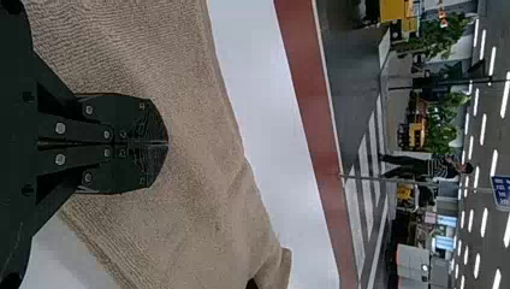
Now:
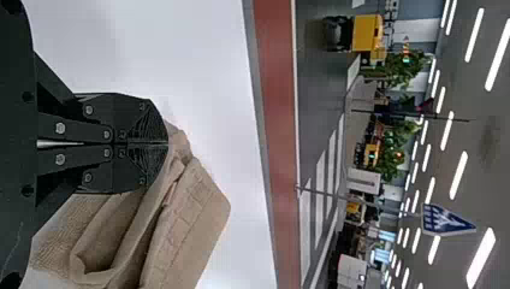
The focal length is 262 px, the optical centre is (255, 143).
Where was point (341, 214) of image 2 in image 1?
[391, 201]
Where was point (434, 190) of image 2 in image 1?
[498, 164]
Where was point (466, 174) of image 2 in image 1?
out of view
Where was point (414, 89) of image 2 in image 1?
[457, 56]
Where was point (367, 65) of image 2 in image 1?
[399, 39]
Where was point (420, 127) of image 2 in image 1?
[470, 96]
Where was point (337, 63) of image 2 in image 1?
[366, 40]
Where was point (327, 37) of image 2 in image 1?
[352, 14]
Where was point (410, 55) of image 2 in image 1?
[448, 19]
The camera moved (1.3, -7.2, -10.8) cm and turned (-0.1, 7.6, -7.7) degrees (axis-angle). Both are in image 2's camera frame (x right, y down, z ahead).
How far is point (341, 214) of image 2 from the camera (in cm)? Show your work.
In image 1: (391, 201)
Lens distortion: small
With the camera's turn undone = (391, 201) rotated by (0.1, -7.6, 7.7) degrees = (341, 212)
Disparity in y = 212 − 214 = -2 px, too small to triangulate
Depth ≈ 823.9 cm
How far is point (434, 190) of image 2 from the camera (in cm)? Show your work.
In image 1: (498, 164)
Lens distortion: small
With the camera's turn undone = (498, 164) rotated by (0.1, -7.6, 7.7) degrees = (436, 188)
Disparity in x = 436 − 434 = 2 px, too small to triangulate
Depth ≈ 789.7 cm
